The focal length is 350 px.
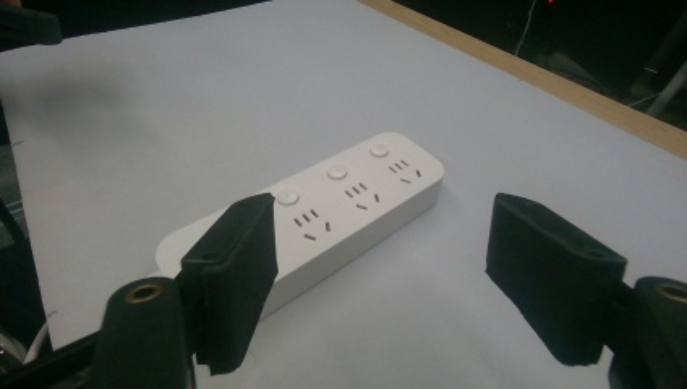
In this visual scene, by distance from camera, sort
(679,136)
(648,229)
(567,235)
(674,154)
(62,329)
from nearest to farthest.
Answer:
(567,235)
(62,329)
(648,229)
(674,154)
(679,136)

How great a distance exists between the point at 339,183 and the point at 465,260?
0.107m

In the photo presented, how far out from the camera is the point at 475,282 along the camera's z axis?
0.242 metres

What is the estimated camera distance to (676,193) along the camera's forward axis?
317 mm

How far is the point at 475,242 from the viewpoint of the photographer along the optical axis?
0.873 feet

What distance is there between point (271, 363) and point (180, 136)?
228mm

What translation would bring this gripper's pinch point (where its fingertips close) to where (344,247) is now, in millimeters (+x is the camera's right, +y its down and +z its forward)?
(-8, 28, 116)

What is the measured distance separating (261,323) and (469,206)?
0.184 meters

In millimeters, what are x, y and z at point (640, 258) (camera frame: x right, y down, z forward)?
(226, 49, 265)

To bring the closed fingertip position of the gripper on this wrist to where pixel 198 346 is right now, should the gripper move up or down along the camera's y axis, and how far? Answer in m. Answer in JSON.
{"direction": "down", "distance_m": 0.023}

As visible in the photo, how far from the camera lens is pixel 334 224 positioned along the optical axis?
0.228 meters

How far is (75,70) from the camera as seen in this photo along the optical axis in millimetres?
402

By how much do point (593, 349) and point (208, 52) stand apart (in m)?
0.489

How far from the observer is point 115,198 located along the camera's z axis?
10.77 inches

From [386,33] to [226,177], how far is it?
0.356 m

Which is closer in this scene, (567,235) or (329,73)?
(567,235)

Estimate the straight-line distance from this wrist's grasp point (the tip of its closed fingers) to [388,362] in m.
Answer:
0.130

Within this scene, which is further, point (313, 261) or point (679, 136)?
point (679, 136)

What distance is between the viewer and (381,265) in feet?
0.813

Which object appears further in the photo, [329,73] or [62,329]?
[329,73]

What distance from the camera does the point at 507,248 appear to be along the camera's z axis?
90mm

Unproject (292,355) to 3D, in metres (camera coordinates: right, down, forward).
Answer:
(-0.029, 0.093, 0.202)

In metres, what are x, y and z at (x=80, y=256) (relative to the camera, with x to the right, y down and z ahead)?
(-0.178, 0.042, 0.236)

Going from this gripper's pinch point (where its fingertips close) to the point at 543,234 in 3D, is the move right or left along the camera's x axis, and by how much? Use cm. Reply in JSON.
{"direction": "right", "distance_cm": 3.6}

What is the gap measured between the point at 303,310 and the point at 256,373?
0.145 feet

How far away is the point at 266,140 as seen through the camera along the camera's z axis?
0.332 m

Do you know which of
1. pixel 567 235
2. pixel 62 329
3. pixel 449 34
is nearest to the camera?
pixel 567 235
